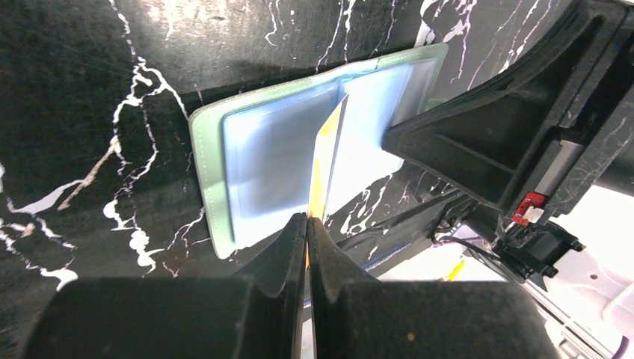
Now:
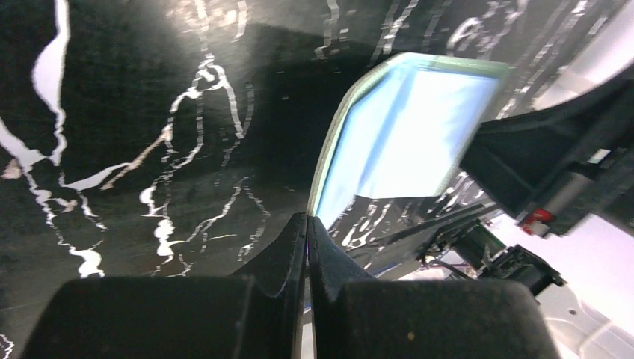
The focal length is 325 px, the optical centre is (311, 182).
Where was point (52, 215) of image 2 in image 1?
[11, 241]
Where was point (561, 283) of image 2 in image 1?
[580, 247]
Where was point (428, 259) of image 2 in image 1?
[438, 236]
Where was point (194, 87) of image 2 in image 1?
[132, 94]
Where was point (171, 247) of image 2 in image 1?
[151, 256]
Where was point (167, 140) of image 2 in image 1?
[118, 152]
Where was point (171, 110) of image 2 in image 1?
[113, 121]
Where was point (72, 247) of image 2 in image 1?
[42, 269]
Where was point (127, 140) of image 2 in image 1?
[72, 158]
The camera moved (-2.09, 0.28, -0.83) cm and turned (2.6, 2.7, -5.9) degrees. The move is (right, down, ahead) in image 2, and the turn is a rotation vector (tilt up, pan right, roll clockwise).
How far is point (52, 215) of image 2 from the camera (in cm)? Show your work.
In image 1: (11, 241)
Lens distortion: small
Without the rotation = (11, 241) rotated by (-2.6, -2.7, 5.9) degrees = (-27, 226)
Shift in x = -27 − 52 = -79 px
Pixels from centre = -27 − 311 = -338 px
Depth = (focal length × move right − pixels from centre × move ahead) ÷ shift = (325 × (-2.09) − (-338) × (-0.83)) ÷ (-79) = (-679.25 − 280.54) ÷ (-79) = -959.79 ÷ (-79) = 12.1 cm
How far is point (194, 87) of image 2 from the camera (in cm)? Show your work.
In image 1: (132, 94)
Lens distortion: small
Without the rotation = (132, 94) rotated by (-2.6, -2.7, 5.9) degrees = (123, 89)
Shift in x = 123 − 194 = -71 px
Pixels from centre = 123 − 311 = -188 px
Depth = (focal length × move right − pixels from centre × move ahead) ÷ shift = (325 × (-2.09) − (-188) × (-0.83)) ÷ (-71) = (-679.25 − 156.04) ÷ (-71) = -835.29 ÷ (-71) = 11.8 cm
